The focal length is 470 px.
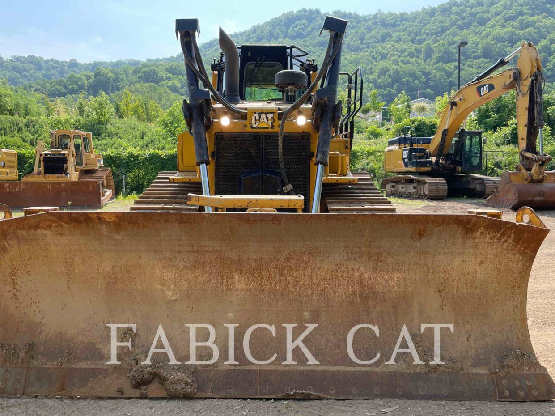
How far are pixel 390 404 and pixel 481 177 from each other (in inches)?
685

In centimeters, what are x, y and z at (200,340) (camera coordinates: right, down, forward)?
(-46, 79, 281)

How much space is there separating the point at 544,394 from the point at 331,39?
11.6 ft

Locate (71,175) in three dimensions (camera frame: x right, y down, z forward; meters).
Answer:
(-7.63, -1.22, 17.41)

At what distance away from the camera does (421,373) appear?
2.74 metres

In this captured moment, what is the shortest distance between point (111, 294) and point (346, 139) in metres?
3.45

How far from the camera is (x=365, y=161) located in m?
25.4

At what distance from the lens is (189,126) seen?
4734 mm

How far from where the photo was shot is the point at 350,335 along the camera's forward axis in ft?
9.30

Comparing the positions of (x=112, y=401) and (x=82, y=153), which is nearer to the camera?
(x=112, y=401)

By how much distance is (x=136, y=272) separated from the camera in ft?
9.42

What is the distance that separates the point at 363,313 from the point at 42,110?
57.0 meters

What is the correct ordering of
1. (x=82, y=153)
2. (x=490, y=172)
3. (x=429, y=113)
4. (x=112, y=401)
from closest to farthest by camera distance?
(x=112, y=401), (x=82, y=153), (x=490, y=172), (x=429, y=113)

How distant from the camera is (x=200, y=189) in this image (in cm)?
560

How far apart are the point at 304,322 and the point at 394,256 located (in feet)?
2.23

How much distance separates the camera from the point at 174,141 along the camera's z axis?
110 feet

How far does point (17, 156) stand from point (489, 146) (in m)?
26.8

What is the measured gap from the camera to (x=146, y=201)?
206 inches

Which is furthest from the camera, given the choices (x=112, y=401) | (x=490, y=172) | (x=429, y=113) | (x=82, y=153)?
(x=429, y=113)

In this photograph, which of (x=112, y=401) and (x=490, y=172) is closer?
(x=112, y=401)

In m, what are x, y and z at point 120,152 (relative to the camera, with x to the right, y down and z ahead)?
(-7.64, -2.71, 22.98)

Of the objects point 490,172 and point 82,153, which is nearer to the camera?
point 82,153

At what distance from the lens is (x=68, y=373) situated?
2717mm
